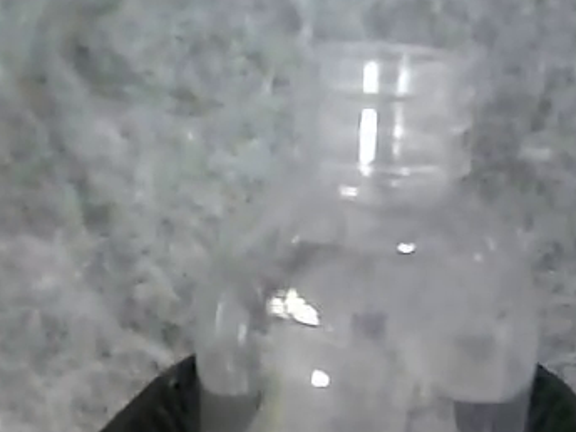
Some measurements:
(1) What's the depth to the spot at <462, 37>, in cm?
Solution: 11.4 cm
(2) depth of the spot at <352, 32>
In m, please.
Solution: 0.116 m
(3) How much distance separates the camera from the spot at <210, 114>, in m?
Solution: 0.122 m
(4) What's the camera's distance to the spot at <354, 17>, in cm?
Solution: 11.5 cm
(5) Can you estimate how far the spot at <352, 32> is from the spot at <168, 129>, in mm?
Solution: 33 mm
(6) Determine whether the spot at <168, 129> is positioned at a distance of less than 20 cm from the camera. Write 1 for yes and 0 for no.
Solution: 1
